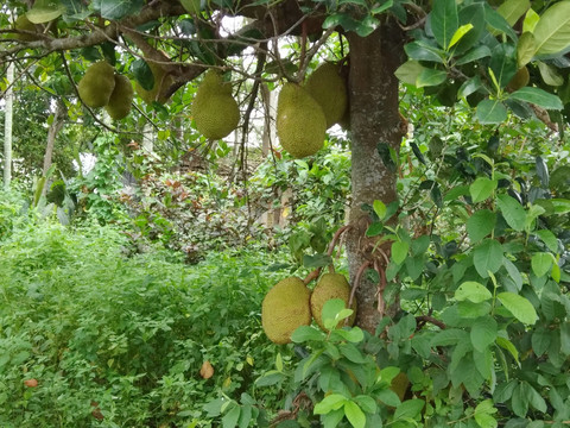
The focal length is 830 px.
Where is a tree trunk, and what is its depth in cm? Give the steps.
Location: (366, 155)
Opposite edges: (363, 328), (382, 26)
Span in pixels = sqrt((382 - 363)**2 + (328 - 26)**2) = 303 px
True span ~ 144.5 cm
Distance from the camera = focal length * true span / span in pixels = 830 * 144.5 / 303 = 395.8 cm
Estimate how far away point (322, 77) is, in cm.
403.0
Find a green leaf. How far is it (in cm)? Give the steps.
Location: (537, 98)
Opposite edges: (512, 93), (563, 106)
Span in pixels = sqrt((563 - 512)**2 + (106 - 93)**2) = 53 px
True span ~ 16.5 cm
Distance from the camera = focal length * true span / span in pixels = 830 * 16.5 / 53 = 258.4 cm
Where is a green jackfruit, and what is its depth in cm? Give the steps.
Location: (299, 121)
Opposite edges: (290, 83), (308, 155)
Span in pixels = sqrt((308 - 290)**2 + (155 - 83)**2) = 74 px
True span ~ 33.6 cm
Distance from the camera = focal length * true span / span in pixels = 830 * 33.6 / 74 = 376.9 cm
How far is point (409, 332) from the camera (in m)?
3.275
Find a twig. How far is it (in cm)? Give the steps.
Location: (358, 281)
Opposite edges: (348, 306), (366, 260)
Span in pixels = sqrt((366 - 348)**2 + (306 - 260)**2) = 49 px
True span ~ 22.0 cm
Distance from the camera = focal length * true span / span in pixels = 830 * 22.0 / 49 = 372.7 cm
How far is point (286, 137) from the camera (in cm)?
378.8
